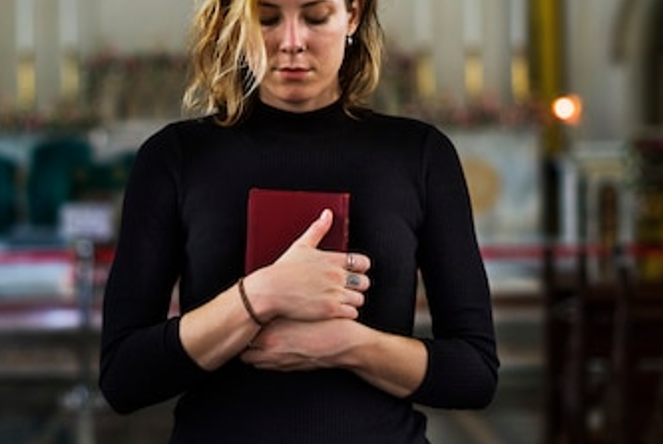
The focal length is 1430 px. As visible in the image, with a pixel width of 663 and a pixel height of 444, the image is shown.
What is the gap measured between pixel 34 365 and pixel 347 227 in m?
6.98

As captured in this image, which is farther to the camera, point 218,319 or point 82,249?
point 82,249

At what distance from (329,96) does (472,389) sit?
14.1 inches

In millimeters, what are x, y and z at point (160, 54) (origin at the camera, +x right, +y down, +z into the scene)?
(-1516, -1480, 12571)

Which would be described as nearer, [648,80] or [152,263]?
[152,263]

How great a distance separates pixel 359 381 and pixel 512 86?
40.9ft

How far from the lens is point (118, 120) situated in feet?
41.2

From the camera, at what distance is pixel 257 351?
147 cm

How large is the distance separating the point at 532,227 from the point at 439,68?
270 cm

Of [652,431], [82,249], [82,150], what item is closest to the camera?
[652,431]

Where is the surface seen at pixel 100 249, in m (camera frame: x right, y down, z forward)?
(-1.40, 0.17, 8.62)

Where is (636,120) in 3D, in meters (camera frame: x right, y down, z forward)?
(2.86, -0.96, 13.53)

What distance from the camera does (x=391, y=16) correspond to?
13.7m

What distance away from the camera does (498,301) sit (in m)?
9.46

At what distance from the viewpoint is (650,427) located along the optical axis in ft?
14.9

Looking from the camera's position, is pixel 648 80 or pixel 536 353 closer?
pixel 536 353

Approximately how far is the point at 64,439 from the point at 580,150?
6.89m

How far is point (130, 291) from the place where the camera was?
5.08ft

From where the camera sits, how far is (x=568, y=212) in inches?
490

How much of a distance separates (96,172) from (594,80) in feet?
16.0

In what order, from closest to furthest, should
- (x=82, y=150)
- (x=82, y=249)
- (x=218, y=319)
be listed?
(x=218, y=319) → (x=82, y=249) → (x=82, y=150)

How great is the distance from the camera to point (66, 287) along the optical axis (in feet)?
33.1

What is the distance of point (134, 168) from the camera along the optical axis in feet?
5.11
